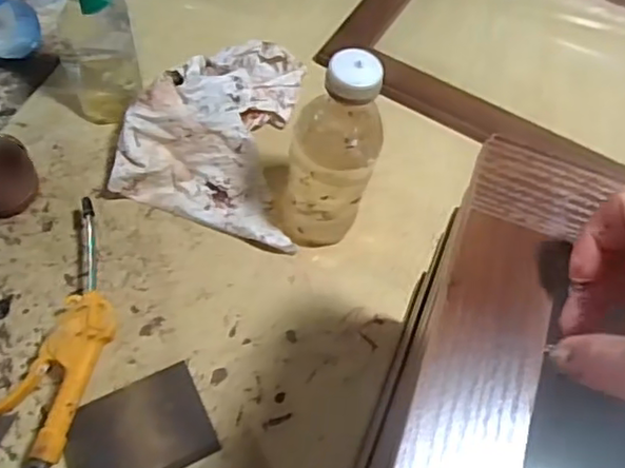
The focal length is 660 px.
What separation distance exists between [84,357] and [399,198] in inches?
12.89

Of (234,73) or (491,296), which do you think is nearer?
(491,296)

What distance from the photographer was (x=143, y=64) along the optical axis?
2.243 ft

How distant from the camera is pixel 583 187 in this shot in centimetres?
32.3

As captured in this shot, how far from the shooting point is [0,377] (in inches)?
21.32

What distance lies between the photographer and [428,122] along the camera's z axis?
687 mm

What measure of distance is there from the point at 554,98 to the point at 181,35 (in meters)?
0.430

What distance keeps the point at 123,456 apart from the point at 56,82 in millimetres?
428

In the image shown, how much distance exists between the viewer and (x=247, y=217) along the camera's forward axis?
62.5 centimetres

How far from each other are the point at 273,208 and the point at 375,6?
0.322 metres

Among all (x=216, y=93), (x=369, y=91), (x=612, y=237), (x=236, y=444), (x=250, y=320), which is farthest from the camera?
(x=216, y=93)

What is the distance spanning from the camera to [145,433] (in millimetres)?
503

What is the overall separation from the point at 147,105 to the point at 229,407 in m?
0.277

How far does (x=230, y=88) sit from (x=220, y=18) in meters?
0.157

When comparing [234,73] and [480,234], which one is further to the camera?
[234,73]

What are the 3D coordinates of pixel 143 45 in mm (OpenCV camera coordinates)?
(-186, -207, 706)

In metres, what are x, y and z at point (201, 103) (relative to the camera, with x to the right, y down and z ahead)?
(-0.107, -0.126, 0.626)

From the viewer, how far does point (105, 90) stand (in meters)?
0.643

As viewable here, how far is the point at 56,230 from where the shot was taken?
0.609 m

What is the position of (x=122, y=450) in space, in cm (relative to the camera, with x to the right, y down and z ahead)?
(-13.9, 15.7, 49.7)

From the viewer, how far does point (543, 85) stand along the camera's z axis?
762 mm

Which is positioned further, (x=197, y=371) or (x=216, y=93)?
(x=216, y=93)

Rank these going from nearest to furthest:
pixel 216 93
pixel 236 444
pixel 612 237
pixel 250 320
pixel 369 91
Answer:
pixel 612 237, pixel 369 91, pixel 236 444, pixel 250 320, pixel 216 93
